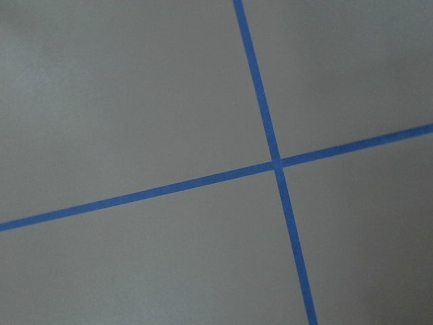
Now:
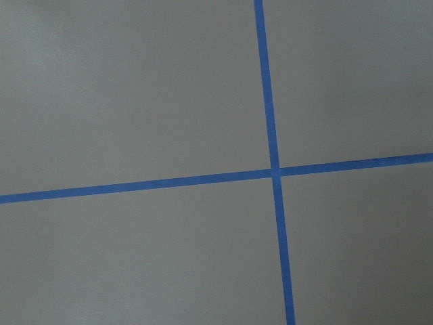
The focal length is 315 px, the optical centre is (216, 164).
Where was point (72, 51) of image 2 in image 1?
[56, 68]
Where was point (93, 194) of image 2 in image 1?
[97, 210]
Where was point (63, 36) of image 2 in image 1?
[45, 55]
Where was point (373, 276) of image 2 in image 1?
[389, 256]
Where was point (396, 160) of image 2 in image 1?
[397, 136]
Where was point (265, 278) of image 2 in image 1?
[280, 272]
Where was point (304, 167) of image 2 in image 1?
[304, 155]
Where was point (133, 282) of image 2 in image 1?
[148, 293]
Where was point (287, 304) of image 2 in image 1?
[306, 295]
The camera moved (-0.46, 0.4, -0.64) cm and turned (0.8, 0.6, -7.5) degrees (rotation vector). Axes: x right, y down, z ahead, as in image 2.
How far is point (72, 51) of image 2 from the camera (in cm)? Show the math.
In image 1: (56, 68)
Lens distortion: small
Corrected for the turn = (56, 68) rotated by (-0.8, -0.6, 7.5) degrees = (66, 52)
Disparity in x = 66 - 72 = -6 px, too small to triangulate
Depth ≈ 38.3 cm
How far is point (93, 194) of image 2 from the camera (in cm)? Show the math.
In image 1: (97, 210)
Lens distortion: small
Corrected for the turn = (97, 210) rotated by (-0.8, -0.6, 7.5) degrees = (88, 198)
Disparity in x = 88 - 93 = -5 px, too small to triangulate
Depth ≈ 38.3 cm
